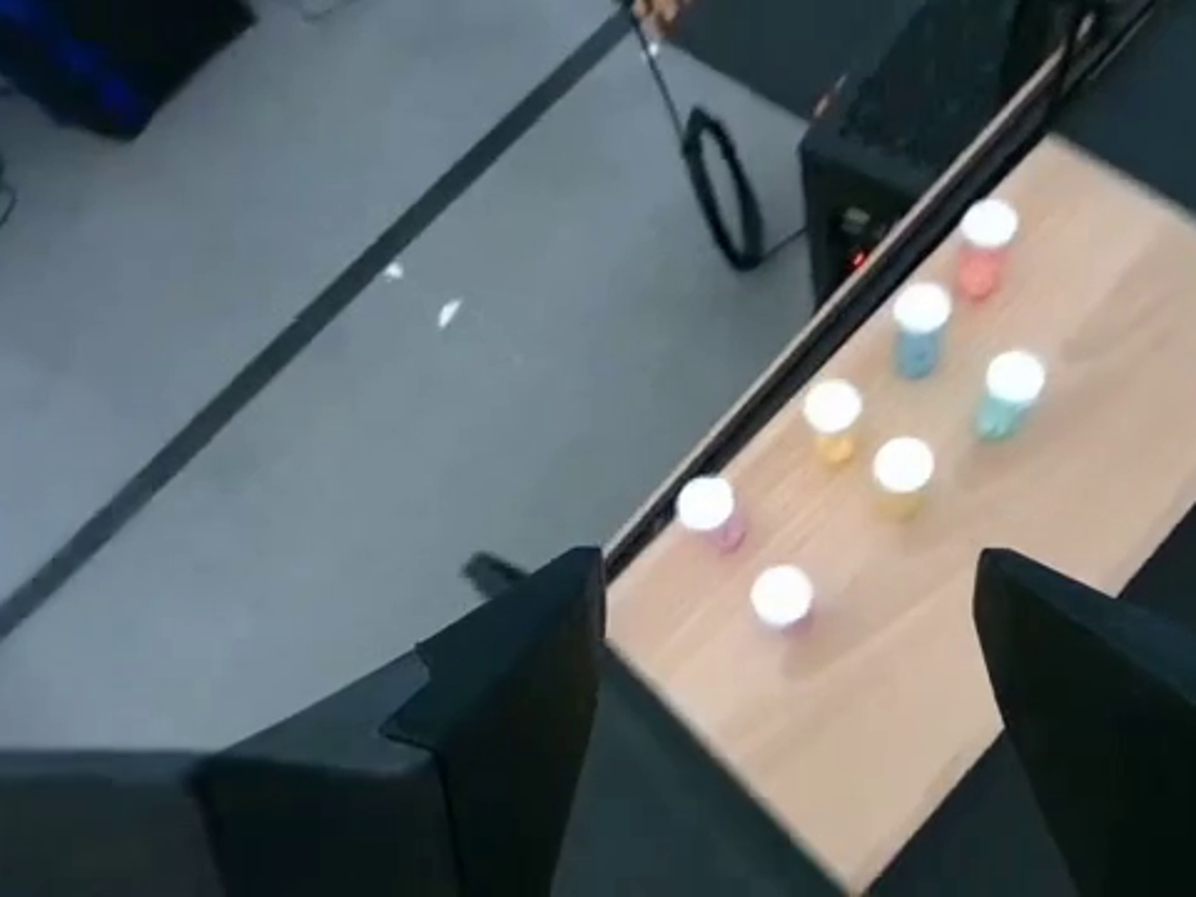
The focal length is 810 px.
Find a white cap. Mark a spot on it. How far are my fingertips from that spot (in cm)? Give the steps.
Where the fingertips would meet: at (791, 597), depth ≈ 11.0 cm
White cap: at (786, 594), depth ≈ 36.9 cm
Forward = object depth - fingertip depth = 36.9 - 11.0 = 25.9 cm
Right of the fingertips ≈ 2.2 cm
Down from the fingertips ≈ 4.4 cm
Total distance = sqrt(forward^2 + right^2 + down^2) = sqrt(25.9^2 + 2.2^2 + 4.4^2) = 26.4 cm
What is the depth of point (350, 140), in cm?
183.3
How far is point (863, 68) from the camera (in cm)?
94.3
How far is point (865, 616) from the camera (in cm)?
41.9
